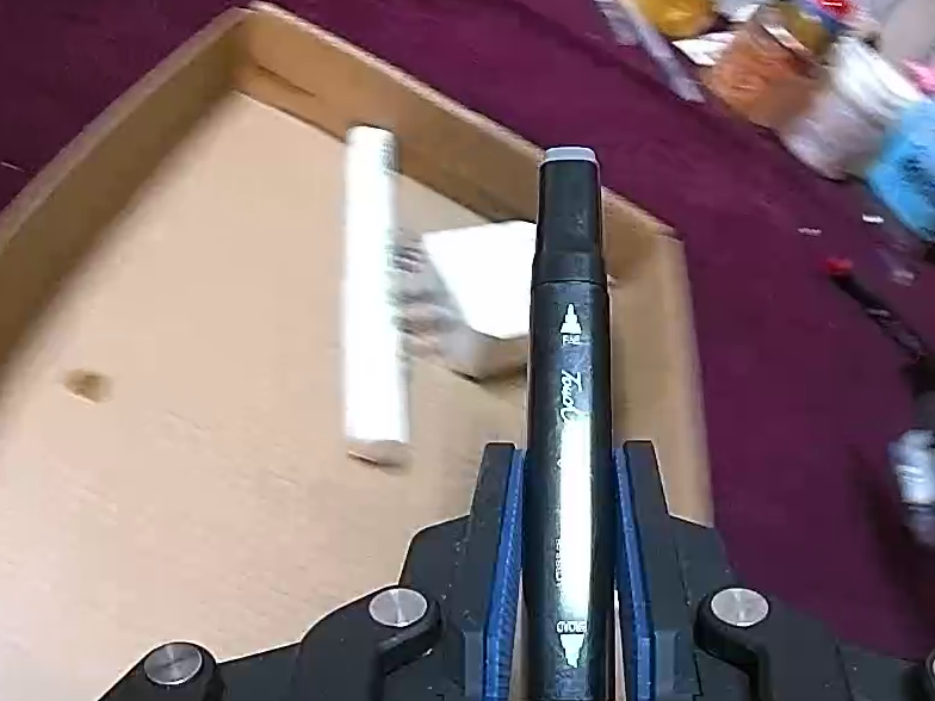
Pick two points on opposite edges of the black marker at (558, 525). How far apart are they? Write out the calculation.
Physical span ≈ 1.2 cm
Edge pixels: (524, 525), (612, 525)
Span in the image = 612 − 524 = 88 px
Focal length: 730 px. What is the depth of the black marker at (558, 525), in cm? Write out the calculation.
Distance from the camera = focal length × physical span ÷ span in the image = 730 × 1.2 ÷ 88 = 10.0 cm
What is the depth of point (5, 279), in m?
0.147
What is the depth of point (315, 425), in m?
0.200
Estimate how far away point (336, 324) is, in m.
0.227
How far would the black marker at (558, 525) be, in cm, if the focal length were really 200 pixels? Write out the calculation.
Distance from the camera = focal length × physical span ÷ span in the image = 200 × 1.2 ÷ 88 = 2.7 cm
